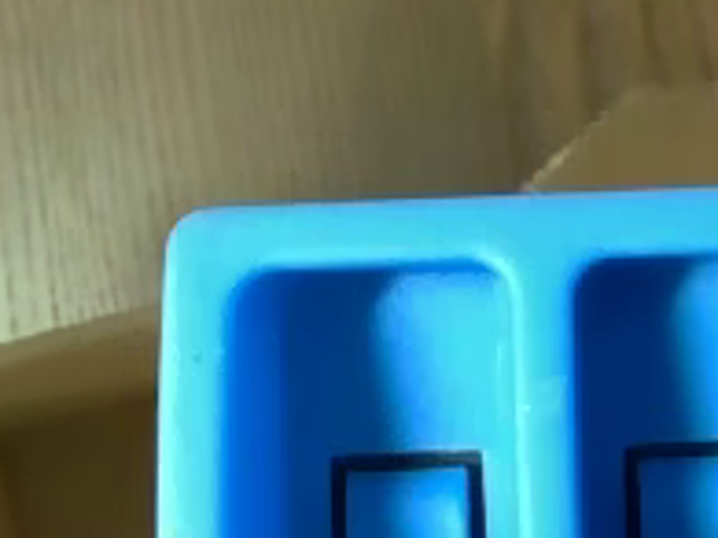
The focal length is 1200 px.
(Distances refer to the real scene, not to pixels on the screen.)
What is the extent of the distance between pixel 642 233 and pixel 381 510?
0.03m

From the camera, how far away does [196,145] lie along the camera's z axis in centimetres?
31.0

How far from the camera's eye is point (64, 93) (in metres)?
0.32

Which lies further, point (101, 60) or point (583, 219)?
point (101, 60)

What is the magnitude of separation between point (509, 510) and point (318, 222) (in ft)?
0.08

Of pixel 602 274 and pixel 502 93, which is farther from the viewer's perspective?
pixel 502 93

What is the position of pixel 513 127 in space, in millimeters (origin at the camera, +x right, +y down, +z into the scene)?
(39, -35, 295)

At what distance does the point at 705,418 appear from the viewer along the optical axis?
8.0 cm

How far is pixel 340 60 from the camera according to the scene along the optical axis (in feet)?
1.00

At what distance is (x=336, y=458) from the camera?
0.279 feet

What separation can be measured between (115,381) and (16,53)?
4.28 inches

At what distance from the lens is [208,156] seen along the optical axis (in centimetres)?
30.9

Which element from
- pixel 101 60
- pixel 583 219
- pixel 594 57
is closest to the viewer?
pixel 583 219

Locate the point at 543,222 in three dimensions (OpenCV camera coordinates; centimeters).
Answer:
(1.2, -0.3, 7.7)

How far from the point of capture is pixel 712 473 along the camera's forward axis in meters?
0.08

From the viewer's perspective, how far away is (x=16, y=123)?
1.057 feet

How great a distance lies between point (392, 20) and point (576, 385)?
0.24 metres

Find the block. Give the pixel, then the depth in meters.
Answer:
[543,525], 0.073 meters
